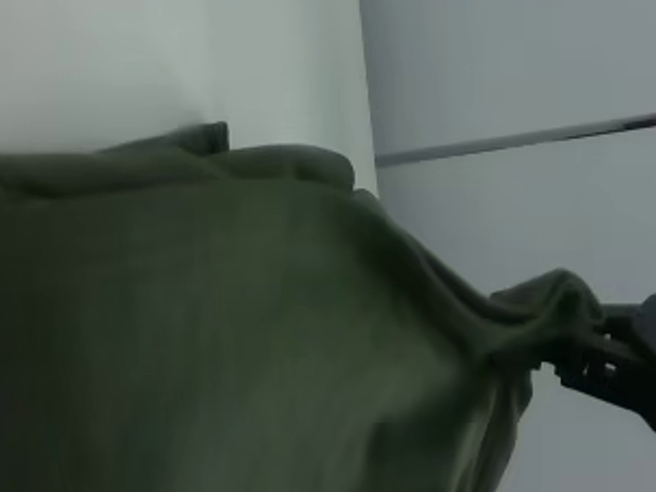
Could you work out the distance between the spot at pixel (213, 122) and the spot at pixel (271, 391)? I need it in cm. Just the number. 15.7
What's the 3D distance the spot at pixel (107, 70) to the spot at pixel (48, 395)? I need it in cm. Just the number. 15.3
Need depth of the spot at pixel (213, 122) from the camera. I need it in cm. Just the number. 47.7
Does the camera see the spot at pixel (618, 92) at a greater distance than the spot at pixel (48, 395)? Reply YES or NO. YES
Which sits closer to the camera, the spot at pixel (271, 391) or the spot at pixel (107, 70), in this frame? spot at pixel (271, 391)
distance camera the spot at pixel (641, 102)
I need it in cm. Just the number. 84.3
